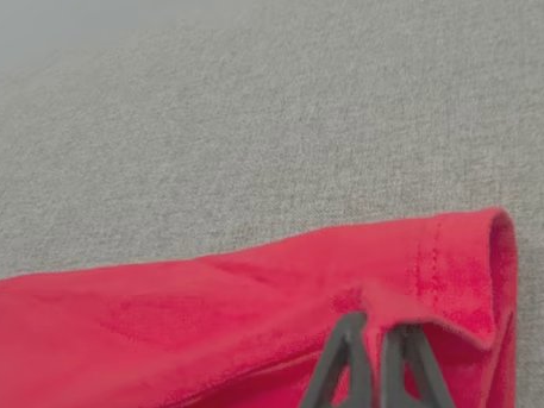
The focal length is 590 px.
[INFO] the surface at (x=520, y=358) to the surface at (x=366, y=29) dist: 17 cm.
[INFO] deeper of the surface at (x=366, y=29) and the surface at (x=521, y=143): The surface at (x=366, y=29).
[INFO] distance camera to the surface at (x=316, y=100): 23 cm.
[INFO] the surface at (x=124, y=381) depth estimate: 16 cm.
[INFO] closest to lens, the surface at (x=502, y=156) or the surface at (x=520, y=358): The surface at (x=520, y=358).
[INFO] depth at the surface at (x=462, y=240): 13 cm.
